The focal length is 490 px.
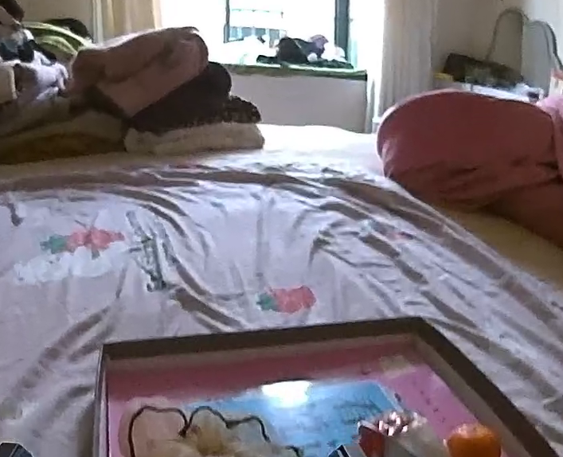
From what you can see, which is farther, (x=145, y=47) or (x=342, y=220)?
(x=145, y=47)

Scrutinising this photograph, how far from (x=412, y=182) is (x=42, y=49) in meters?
1.200

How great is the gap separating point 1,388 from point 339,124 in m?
3.016

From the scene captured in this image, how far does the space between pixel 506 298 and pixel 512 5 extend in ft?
10.394

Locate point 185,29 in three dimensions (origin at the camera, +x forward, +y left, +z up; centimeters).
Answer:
(125.3, 23.4, 55.0)

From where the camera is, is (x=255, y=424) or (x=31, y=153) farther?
(x=31, y=153)

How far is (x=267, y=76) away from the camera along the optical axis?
2.942 m

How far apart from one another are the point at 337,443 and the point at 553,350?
29.9cm

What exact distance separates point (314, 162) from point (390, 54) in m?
2.098

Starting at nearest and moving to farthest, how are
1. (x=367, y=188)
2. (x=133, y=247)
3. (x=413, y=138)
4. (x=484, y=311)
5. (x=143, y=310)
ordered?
(x=143, y=310), (x=484, y=311), (x=133, y=247), (x=367, y=188), (x=413, y=138)

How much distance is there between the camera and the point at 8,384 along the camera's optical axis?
1.113ft

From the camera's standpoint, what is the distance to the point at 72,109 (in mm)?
1244

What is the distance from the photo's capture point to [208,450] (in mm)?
264

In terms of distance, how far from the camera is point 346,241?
0.706 meters

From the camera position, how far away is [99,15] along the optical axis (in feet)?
7.752

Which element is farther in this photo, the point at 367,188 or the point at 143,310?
the point at 367,188

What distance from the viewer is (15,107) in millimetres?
1139

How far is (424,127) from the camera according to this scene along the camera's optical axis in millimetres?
986

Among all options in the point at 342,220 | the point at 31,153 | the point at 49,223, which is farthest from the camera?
the point at 31,153

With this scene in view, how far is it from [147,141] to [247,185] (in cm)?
45.3

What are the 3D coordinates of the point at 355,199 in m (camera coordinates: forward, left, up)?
(0.878, -0.133, 0.054)

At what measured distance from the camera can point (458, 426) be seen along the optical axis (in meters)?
0.349

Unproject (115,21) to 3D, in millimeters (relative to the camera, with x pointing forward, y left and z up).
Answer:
(2367, 815, 1138)
